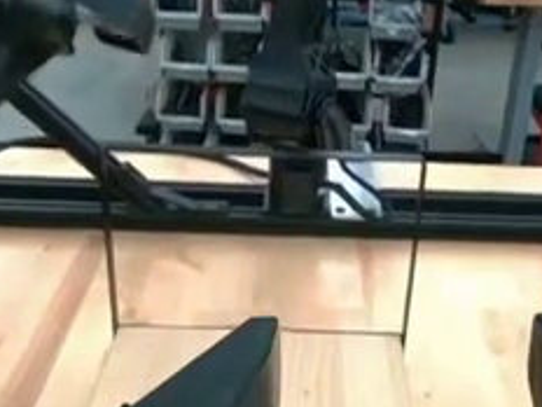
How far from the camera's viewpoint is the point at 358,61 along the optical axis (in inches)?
91.80

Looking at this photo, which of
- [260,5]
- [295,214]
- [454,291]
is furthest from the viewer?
[260,5]

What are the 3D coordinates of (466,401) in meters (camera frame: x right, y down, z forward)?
(0.138, 0.139, 0.519)

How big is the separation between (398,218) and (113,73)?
3.08 m

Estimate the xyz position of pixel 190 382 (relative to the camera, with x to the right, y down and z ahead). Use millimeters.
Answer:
(-8, 19, 82)

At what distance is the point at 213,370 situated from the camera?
0.09 metres

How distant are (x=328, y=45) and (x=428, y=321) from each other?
0.836 ft

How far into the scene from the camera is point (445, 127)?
10.502ft

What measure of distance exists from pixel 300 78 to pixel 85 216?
24.7 cm

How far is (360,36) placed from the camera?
2276mm

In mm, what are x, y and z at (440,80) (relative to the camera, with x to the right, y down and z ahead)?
(854, -614, 3739)

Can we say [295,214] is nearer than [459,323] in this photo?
No

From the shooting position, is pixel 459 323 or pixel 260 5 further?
pixel 260 5

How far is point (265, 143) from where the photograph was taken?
27.90 inches

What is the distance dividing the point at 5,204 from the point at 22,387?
0.25m

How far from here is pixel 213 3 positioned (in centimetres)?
226.6

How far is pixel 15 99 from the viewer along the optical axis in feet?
2.21

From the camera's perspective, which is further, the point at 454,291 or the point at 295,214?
the point at 295,214

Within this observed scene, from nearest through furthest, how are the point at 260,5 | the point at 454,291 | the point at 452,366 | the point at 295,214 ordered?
the point at 452,366
the point at 454,291
the point at 295,214
the point at 260,5

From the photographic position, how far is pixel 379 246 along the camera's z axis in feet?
2.31

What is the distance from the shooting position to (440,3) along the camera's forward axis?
2.25 metres

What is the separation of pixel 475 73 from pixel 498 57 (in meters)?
0.35

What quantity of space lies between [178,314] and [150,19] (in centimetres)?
28.4
